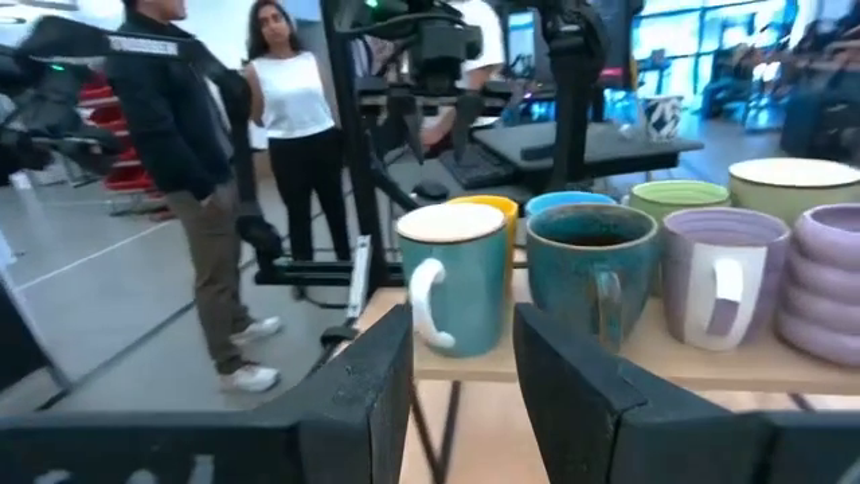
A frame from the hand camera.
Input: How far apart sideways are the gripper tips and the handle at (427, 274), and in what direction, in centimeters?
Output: Left: 1.3cm.
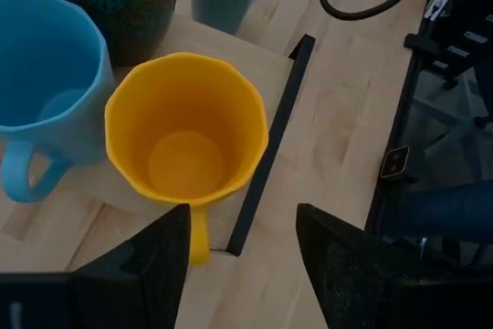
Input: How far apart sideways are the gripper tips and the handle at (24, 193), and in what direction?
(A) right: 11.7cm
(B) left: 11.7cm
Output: B
